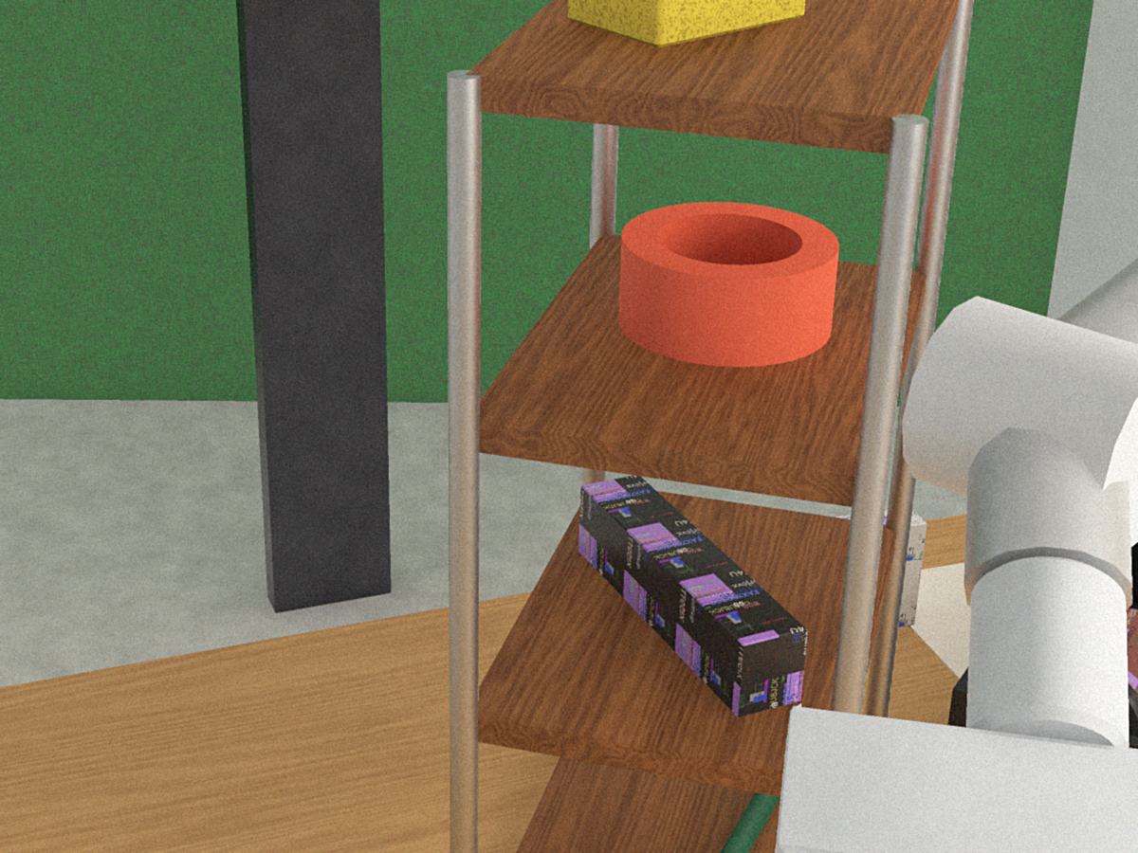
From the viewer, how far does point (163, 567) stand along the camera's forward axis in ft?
10.44

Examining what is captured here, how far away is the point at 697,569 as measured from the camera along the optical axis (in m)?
1.02

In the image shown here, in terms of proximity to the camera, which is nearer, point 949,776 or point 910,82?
point 949,776

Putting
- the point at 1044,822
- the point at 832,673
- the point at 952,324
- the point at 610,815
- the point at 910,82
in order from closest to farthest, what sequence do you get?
the point at 1044,822, the point at 952,324, the point at 910,82, the point at 832,673, the point at 610,815

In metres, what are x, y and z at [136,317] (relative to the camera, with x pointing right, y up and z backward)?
(-0.841, 0.213, -3.680)

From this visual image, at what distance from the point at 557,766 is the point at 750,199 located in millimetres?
2513

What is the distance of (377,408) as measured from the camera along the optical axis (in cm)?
296.6

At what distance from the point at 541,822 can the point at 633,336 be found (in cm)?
34.2

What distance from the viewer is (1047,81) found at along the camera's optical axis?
11.588ft

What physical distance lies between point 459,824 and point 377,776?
24.0 cm

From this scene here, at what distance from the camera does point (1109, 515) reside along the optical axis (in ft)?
1.96

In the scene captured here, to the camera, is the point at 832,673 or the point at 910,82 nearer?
the point at 910,82

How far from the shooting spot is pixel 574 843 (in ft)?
3.75

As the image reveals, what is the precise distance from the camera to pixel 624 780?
1.20 m

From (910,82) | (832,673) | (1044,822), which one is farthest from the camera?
(832,673)

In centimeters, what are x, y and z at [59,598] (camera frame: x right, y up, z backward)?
(-83.1, -28.1, -308.6)

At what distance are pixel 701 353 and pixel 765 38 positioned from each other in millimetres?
164

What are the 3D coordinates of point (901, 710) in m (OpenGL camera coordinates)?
(0.230, -0.196, -1.308)

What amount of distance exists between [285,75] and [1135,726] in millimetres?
1820

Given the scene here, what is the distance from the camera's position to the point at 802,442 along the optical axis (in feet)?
2.91

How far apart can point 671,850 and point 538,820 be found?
85mm

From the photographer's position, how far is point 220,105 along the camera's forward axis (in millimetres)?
3499
